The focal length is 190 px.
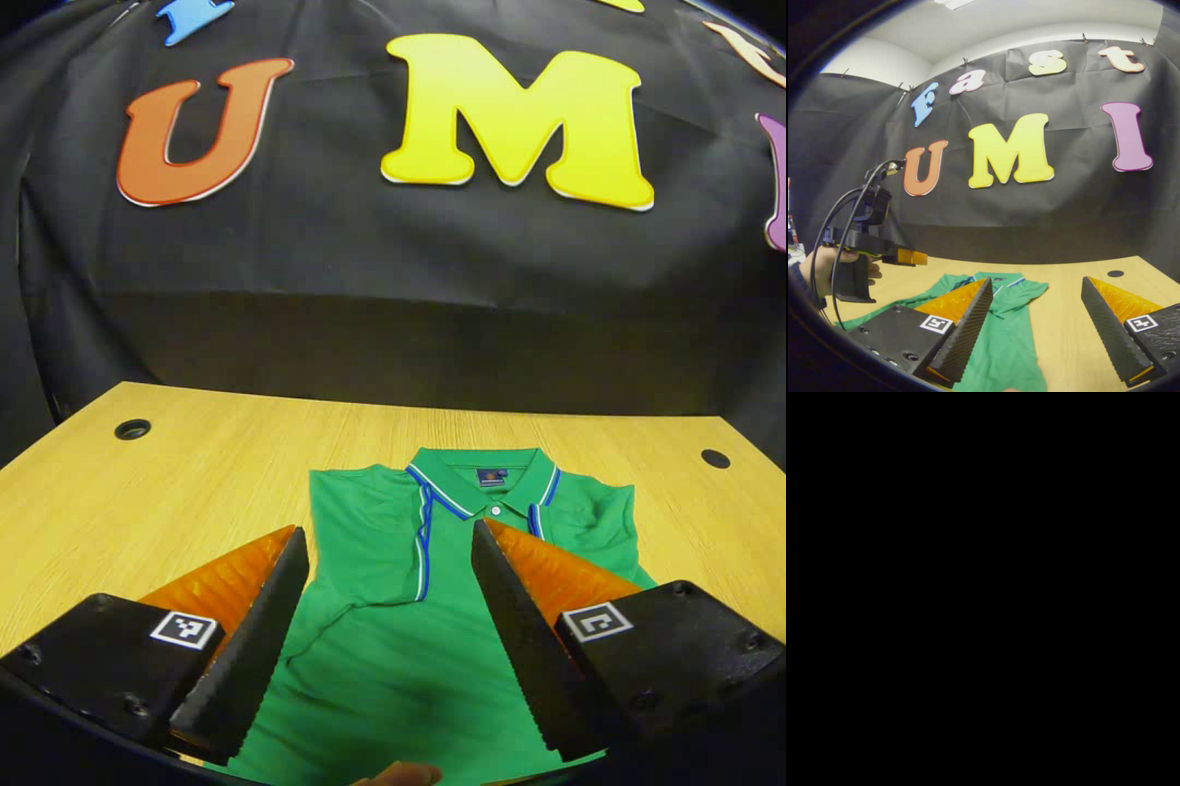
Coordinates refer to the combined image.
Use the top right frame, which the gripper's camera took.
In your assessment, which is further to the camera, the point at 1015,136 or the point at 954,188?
the point at 954,188

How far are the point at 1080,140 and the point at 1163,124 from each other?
1.184 feet

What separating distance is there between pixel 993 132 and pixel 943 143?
11.02 inches

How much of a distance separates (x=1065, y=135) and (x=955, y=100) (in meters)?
0.673

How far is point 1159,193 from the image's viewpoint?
39.8cm

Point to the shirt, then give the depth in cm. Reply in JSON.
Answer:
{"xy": [1007, 337], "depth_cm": 24.9}

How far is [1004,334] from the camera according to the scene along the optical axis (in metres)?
0.258

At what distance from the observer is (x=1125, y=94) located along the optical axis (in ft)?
1.470

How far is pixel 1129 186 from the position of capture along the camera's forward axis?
1.484 ft

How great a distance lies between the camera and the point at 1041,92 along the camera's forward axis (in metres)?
0.658

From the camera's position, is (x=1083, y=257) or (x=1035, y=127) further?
(x=1035, y=127)

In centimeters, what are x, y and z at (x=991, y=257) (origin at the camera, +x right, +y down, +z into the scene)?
(2.0, 28.1, 70.5)

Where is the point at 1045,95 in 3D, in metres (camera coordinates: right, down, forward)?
(0.228, -0.503, 0.645)

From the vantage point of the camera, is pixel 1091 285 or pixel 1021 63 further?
pixel 1021 63

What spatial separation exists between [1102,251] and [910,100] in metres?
1.610

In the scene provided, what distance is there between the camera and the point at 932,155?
0.889 metres

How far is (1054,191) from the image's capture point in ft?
1.886

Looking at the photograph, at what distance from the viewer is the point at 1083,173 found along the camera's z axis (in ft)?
1.718
